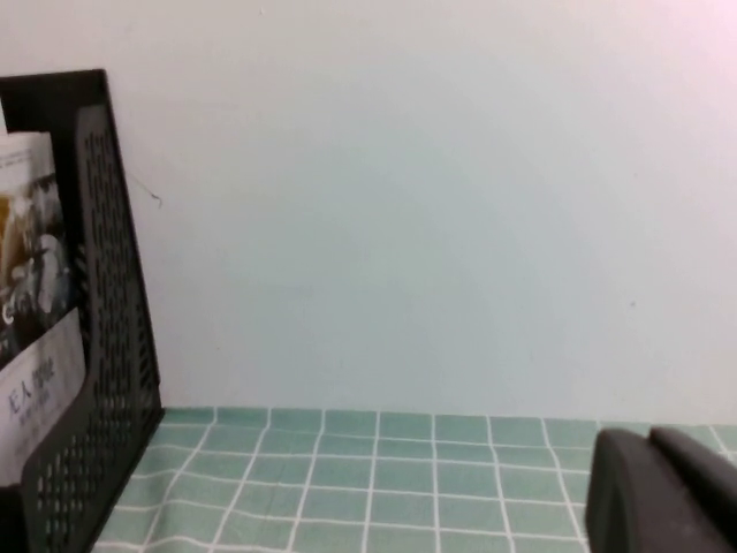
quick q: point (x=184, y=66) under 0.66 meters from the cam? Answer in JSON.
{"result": true}

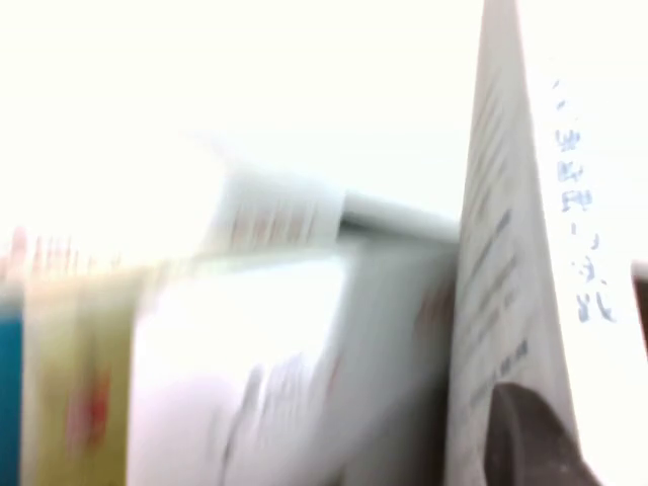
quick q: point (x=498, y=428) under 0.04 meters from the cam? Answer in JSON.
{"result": false}

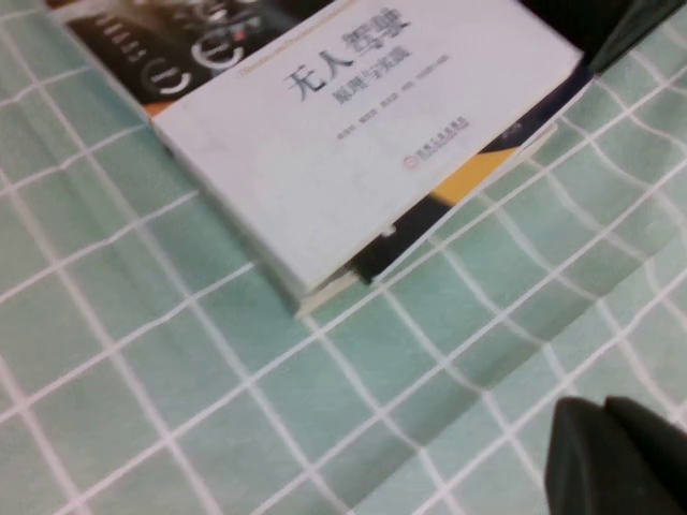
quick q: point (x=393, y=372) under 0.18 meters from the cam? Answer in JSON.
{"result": false}

